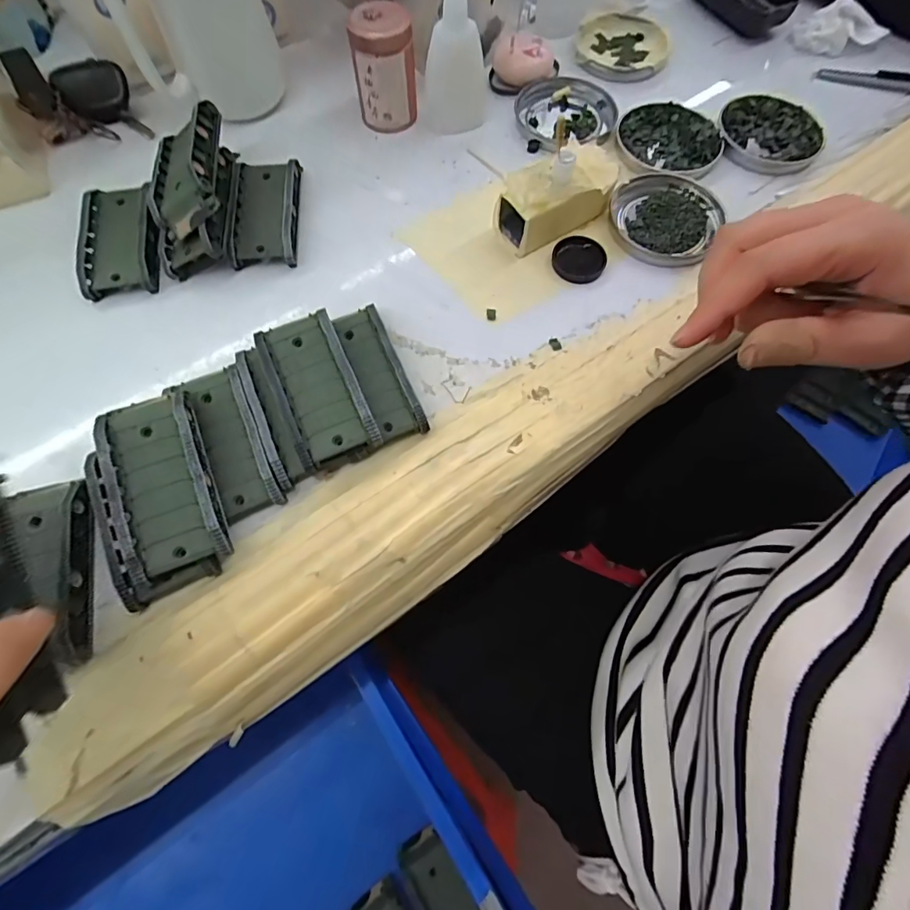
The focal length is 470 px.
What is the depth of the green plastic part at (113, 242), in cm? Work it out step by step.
Edges: (96, 189), (96, 302)
True size ≈ 7.6 cm
Size in the image = 302 - 189 = 113 px
Depth = focal length * true size / size in the image = 470 * 7.6 / 113 = 31.6 cm
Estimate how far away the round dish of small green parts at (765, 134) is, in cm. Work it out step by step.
Edges: (721, 133), (823, 133)
True size ≈ 7.9 cm
Size in the image = 823 - 721 = 102 px
Depth = focal length * true size / size in the image = 470 * 7.9 / 102 = 36.4 cm
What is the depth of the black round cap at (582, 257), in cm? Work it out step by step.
Edges: (551, 260), (607, 260)
True size ≈ 3.8 cm
Size in the image = 607 - 551 = 56 px
Depth = focal length * true size / size in the image = 470 * 3.8 / 56 = 31.9 cm
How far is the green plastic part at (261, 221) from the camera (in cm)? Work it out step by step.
Edges: (268, 165), (262, 263)
True size ≈ 6.9 cm
Size in the image = sqrt((268 - 262)^2 + (263 - 165)^2) = 98 px
Depth = focal length * true size / size in the image = 470 * 6.9 / 98 = 33.1 cm
